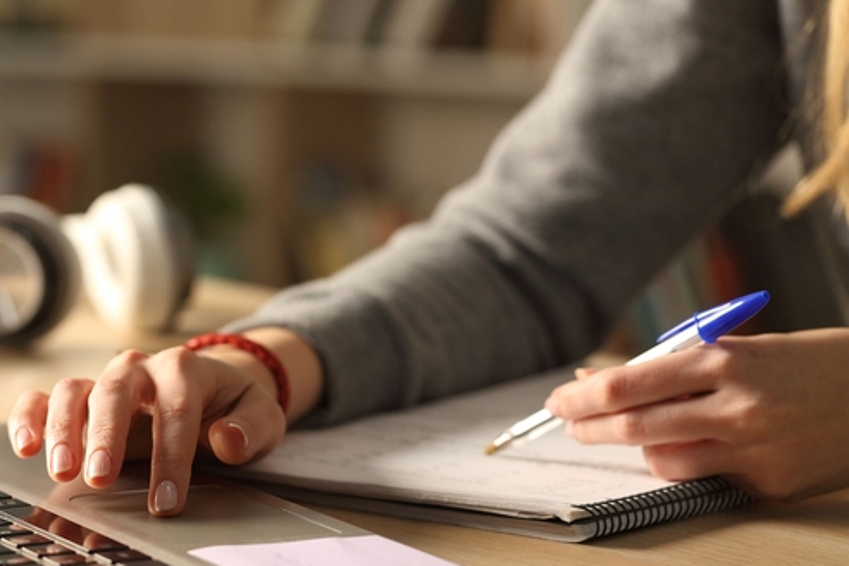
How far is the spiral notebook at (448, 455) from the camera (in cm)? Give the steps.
Edge pixels: (212, 465), (748, 498)
Real size ~ 23.1 cm
Apparent size = sqrt((748 - 212)**2 + (498 - 465)**2) = 537 px
Focal length ~ 2720 px
Distance from the camera = focal length * real size / apparent size = 2720 * 23.1 / 537 = 117.0 cm
